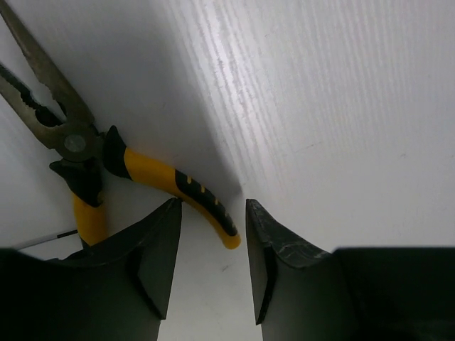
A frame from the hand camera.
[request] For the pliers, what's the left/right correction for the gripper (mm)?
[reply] Maybe 57 millimeters to the left.
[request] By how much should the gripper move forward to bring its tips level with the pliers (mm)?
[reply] 8 millimeters from the fingertips.
